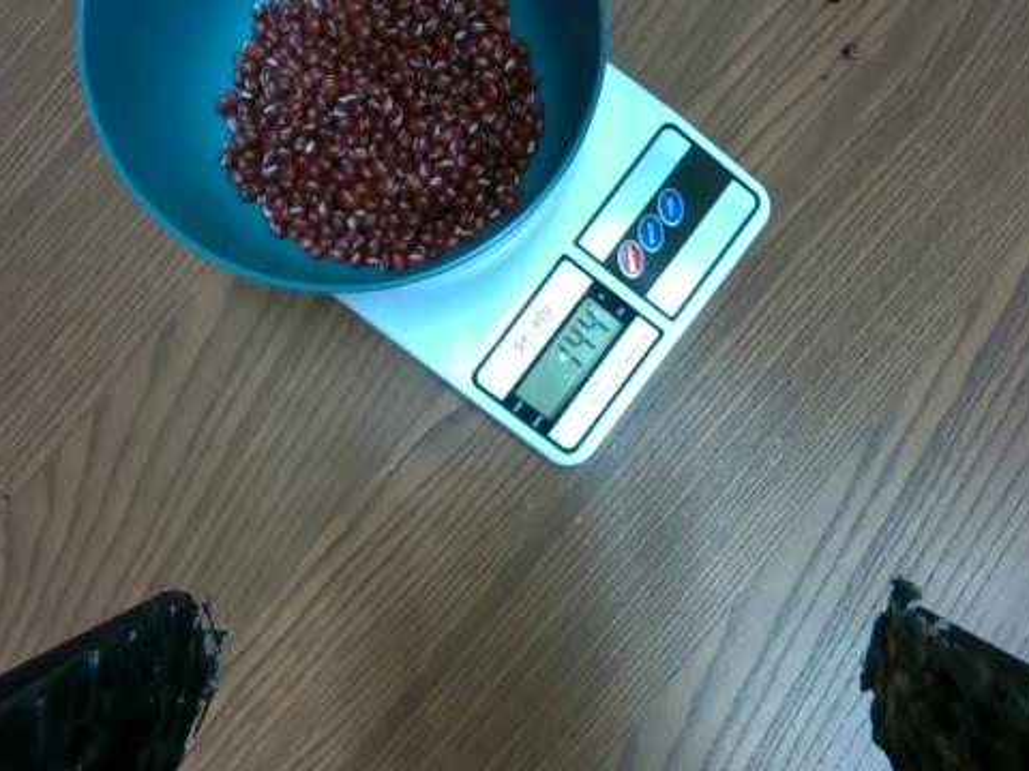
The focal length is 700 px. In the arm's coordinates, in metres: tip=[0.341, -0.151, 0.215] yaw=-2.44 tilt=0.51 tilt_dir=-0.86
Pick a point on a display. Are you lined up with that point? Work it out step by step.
Display: at (579, 343)
Going straight down, the gripper lands at: (546, 487)
Gap right in the image: about 0.015 m
Gap up in the image: about 0.064 m
Image right, in the arm's axes = (cos(yaw), sin(yaw)) = (cos(-2.44), sin(-2.44)) = (-0.764, -0.645)
Image up, in the arm's axes = (-sin(yaw), cos(yaw)) = (0.645, -0.764)
Move = gap right * image right + gap up * image up = 0.015 * (-0.764, -0.645) + 0.064 * (0.645, -0.764) = (0.030, -0.059) m
Target = tip + move = (0.341, -0.151) + (0.030, -0.059) = (0.371, -0.210) m
Distance to move = sqrt(0.030^2 + (-0.059)^2) = 0.066 m
Lined up (within 0.02 m)? 0.066 >= 0.02, so no
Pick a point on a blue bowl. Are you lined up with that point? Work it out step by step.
Blue bowl: at (155, 43)
Going straight down, the gripper lands at: (546, 487)
Gap right in the image: about -0.139 m
Gap up in the image: about 0.164 m
Image right, in the arm's axes = (cos(yaw), sin(yaw)) = (cos(-2.44), sin(-2.44)) = (-0.764, -0.645)
Image up, in the arm's axes = (-sin(yaw), cos(yaw)) = (0.645, -0.764)
Move = gap right * image right + gap up * image up = -0.139 * (-0.764, -0.645) + 0.164 * (0.645, -0.764) = (0.212, -0.036) m
Target = tip + move = (0.341, -0.151) + (0.212, -0.036) = (0.553, -0.187) m
Distance to move = sqrt(0.212^2 + (-0.036)^2) = 0.215 m
Lined up (within 0.02 m)? 0.215 >= 0.02, so no
